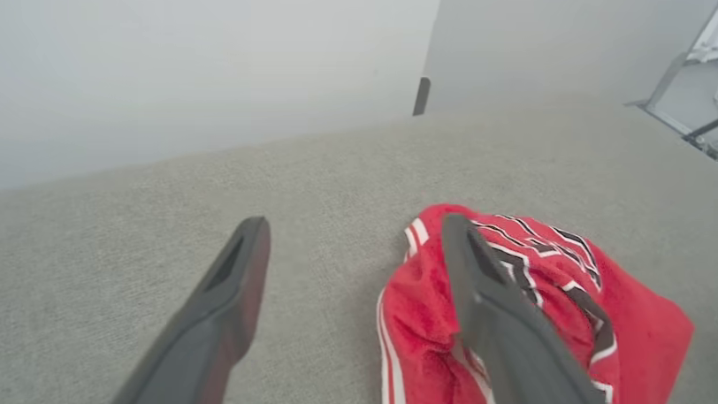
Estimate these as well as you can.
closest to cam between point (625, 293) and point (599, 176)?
point (625, 293)
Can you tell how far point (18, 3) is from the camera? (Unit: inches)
around 15.8 in
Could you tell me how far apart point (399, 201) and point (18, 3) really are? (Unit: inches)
around 16.5 in
